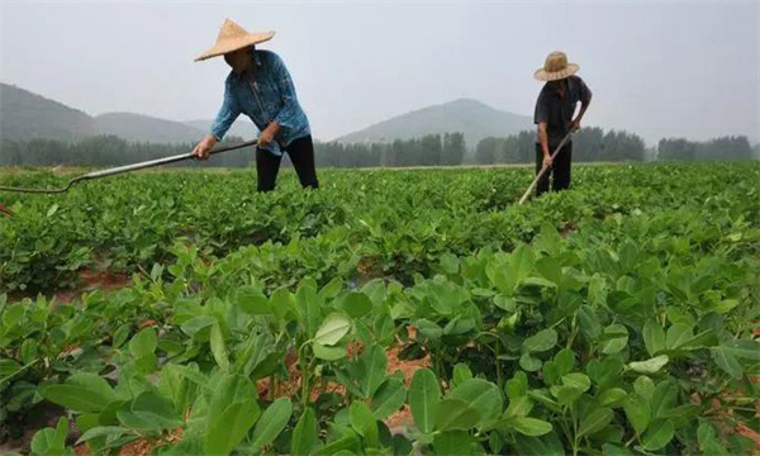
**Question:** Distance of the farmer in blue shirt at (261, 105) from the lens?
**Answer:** From where the picture was taken, the farmer in blue shirt at (261, 105) is about 377 centimetres away.

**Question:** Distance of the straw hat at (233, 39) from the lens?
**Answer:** From where the picture was taken, the straw hat at (233, 39) is about 361 centimetres away.

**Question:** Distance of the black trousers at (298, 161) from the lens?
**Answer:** From where the picture was taken, the black trousers at (298, 161) is about 394 centimetres away.

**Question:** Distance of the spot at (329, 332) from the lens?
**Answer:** From where the picture was taken, the spot at (329, 332) is about 151 centimetres away.

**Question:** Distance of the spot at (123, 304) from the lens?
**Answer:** From where the picture was taken, the spot at (123, 304) is about 194 centimetres away.

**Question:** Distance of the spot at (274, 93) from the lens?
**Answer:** From where the picture was taken, the spot at (274, 93) is about 375 centimetres away.

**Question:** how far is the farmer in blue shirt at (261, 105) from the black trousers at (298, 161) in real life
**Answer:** A string stretched from the black trousers at (298, 161) to the farmer in blue shirt at (261, 105) would measure 37 centimetres.

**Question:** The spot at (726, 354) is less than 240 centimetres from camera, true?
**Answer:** Yes

